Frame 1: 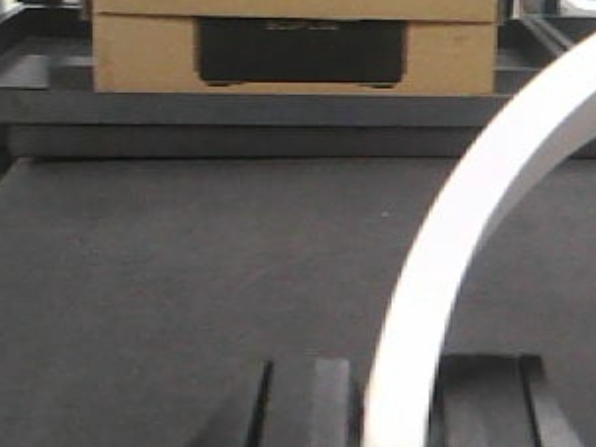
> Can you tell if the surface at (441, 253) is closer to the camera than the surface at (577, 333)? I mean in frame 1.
Yes.
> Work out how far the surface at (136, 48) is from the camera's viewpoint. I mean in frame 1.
Approximately 1.127 m.
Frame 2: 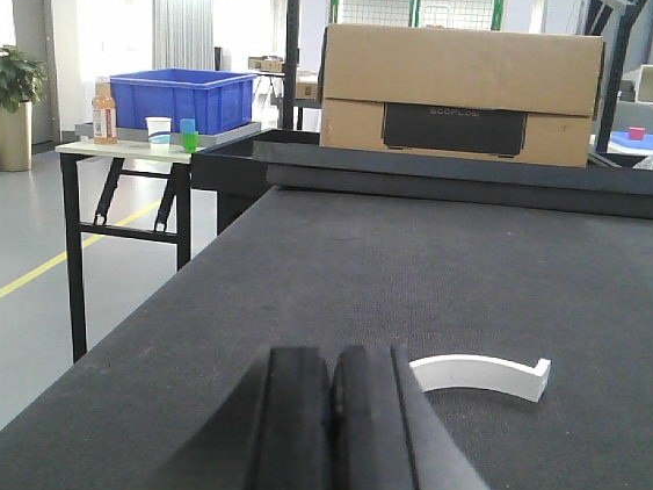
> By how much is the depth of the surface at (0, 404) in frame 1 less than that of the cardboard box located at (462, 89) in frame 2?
0.323 m.
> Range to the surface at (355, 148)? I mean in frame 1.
Approximately 1.146 m.
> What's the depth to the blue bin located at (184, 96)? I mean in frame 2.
Approximately 1.760 m.
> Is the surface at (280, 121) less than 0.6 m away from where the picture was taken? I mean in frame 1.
No.
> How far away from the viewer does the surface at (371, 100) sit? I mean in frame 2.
Approximately 1.043 m.
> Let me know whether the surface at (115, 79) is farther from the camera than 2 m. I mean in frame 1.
No.
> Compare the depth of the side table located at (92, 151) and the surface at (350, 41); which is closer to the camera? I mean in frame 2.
The surface at (350, 41).
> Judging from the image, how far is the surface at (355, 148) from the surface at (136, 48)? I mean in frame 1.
Approximately 0.277 m.
